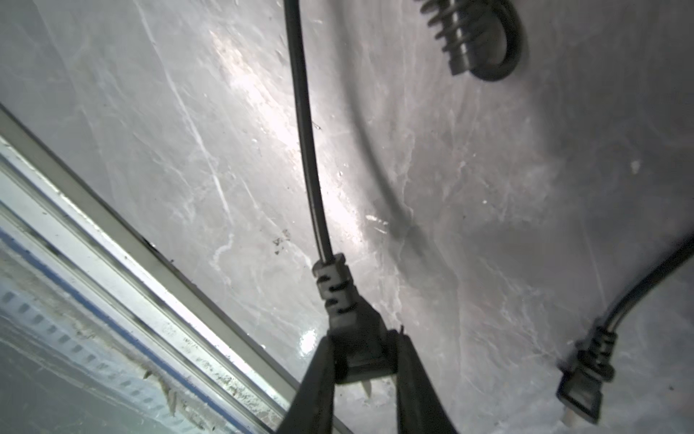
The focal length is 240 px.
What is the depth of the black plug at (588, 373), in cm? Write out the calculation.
True size ≈ 4.6 cm
Edge pixels: (575, 412), (604, 329)
Size in pixels = √((604 − 575)² + (412 − 329)²) = 88 px
Distance from the camera = focal length × true size ÷ size in pixels = 240 × 4.6 ÷ 88 = 12.5 cm
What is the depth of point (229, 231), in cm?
13.7
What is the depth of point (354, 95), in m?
0.103
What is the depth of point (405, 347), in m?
0.085
